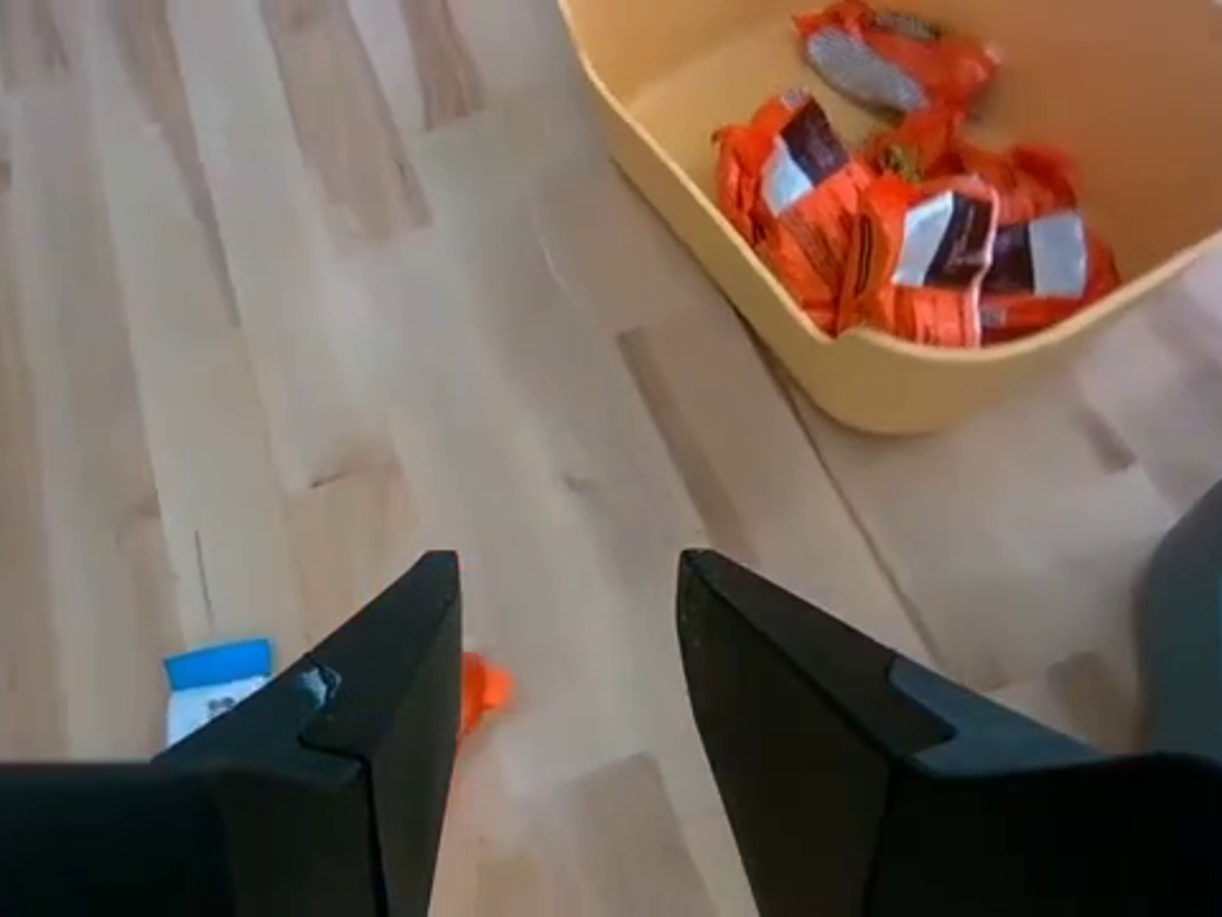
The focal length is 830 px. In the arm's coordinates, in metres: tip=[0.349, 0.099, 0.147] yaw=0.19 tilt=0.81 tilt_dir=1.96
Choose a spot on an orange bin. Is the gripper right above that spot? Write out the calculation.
Orange bin: at (1154, 85)
Where the gripper would land: (653, 731)
Gap right in the picture ≈ 0.163 m
Gap up in the picture ≈ 0.175 m
Picture right, in the arm's axes = (cos(yaw), sin(yaw)) = (cos(0.19), sin(0.19)) = (0.982, 0.189)
Picture up, in the arm's axes = (-sin(yaw), cos(yaw)) = (-0.189, 0.982)
Move = gap right × picture right + gap up × picture up = 0.163 × (0.982, 0.189) + 0.175 × (-0.189, 0.982) = (0.127, 0.203) m
Target = tip + move = (0.349, 0.099) + (0.127, 0.203) = (0.476, 0.302) m
Distance to move = √(0.127² + 0.203²) = 0.239 m
Lined up (within 0.02 m)? 0.239 ≥ 0.02, so no
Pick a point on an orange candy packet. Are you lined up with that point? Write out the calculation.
Orange candy packet: at (790, 179)
Where the gripper would land: (653, 731)
Gap right in the picture ≈ 0.057 m
Gap up in the picture ≈ 0.162 m
Picture right, in the arm's axes = (cos(yaw), sin(yaw)) = (cos(0.19), sin(0.19)) = (0.982, 0.189)
Picture up, in the arm's axes = (-sin(yaw), cos(yaw)) = (-0.189, 0.982)
Move = gap right × picture right + gap up × picture up = 0.057 × (0.982, 0.189) + 0.162 × (-0.189, 0.982) = (0.025, 0.170) m
Target = tip + move = (0.349, 0.099) + (0.025, 0.170) = (0.374, 0.269) m
Distance to move = √(0.025² + 0.170²) = 0.172 m
Lined up (within 0.02 m)? 0.172 ≥ 0.02, so no
